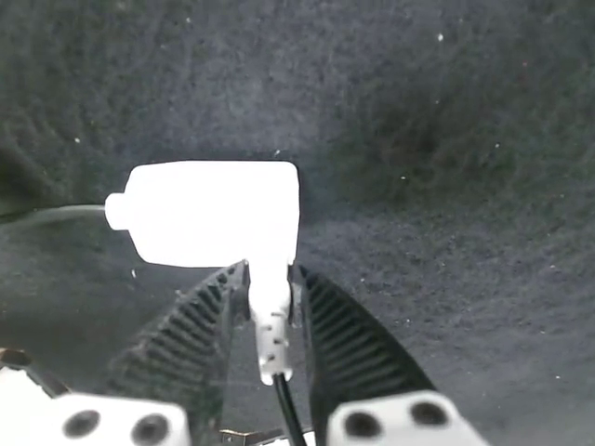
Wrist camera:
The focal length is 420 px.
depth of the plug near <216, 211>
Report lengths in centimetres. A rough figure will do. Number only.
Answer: 12
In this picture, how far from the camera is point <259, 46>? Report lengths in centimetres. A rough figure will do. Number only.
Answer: 10
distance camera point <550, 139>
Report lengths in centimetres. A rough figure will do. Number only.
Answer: 12
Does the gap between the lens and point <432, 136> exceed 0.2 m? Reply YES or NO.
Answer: NO
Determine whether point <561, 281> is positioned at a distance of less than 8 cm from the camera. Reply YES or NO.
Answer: NO
